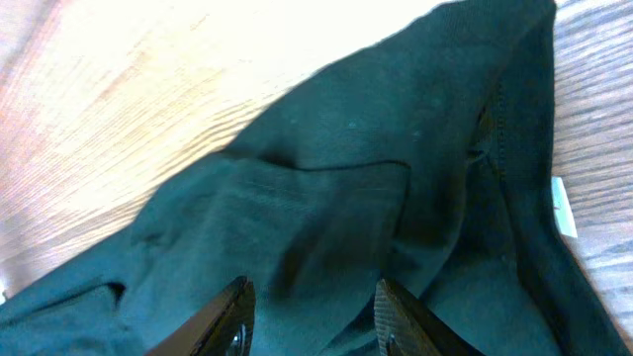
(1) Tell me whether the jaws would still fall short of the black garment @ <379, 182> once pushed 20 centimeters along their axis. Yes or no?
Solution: no
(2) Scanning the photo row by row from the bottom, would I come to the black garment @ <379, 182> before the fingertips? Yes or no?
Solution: no
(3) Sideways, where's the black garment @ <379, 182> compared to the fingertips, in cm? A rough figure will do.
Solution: right by 3 centimeters
